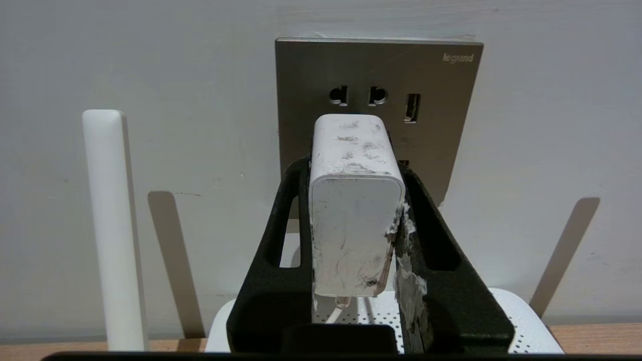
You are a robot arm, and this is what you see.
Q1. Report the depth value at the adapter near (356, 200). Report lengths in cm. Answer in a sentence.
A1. In camera coordinates, the adapter near (356, 200) has a depth of 8.6 centimetres.

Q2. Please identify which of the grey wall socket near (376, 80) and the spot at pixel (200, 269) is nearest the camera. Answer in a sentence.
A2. Between the spot at pixel (200, 269) and the grey wall socket near (376, 80), the nearer to the camera turns out to be the grey wall socket near (376, 80).

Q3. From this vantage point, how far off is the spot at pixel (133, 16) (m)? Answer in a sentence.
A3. Seen from the camera, the spot at pixel (133, 16) lies at a depth of 0.127 metres.

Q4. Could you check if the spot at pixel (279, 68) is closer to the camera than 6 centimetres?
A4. Nope.

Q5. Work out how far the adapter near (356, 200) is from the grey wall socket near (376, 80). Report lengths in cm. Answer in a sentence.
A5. The segment joining the adapter near (356, 200) and the grey wall socket near (376, 80) has a length of 6.4 centimetres.

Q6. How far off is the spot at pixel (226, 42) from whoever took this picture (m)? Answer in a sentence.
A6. The spot at pixel (226, 42) appears at a camera distance of 0.132 metres.

